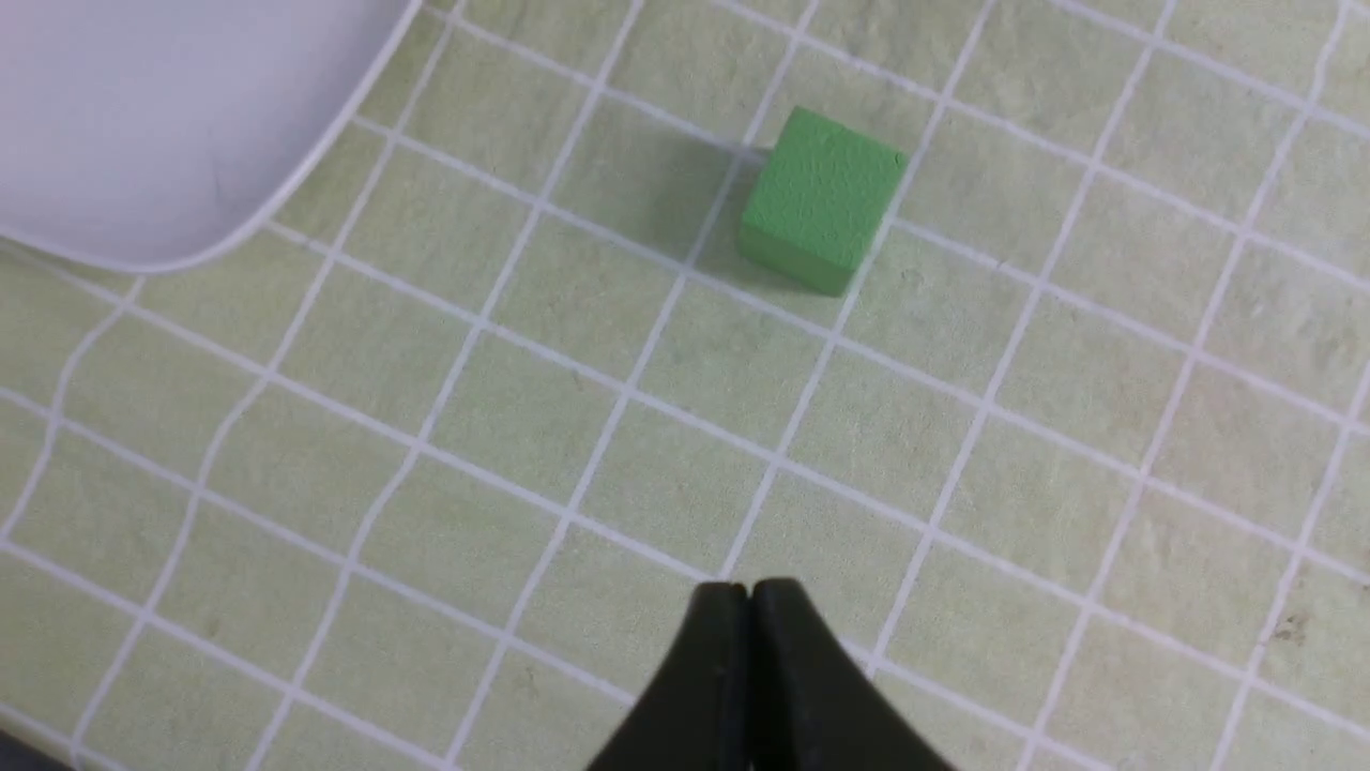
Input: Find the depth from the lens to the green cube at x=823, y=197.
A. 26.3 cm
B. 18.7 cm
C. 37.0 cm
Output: A
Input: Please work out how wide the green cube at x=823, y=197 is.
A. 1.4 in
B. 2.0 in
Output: A
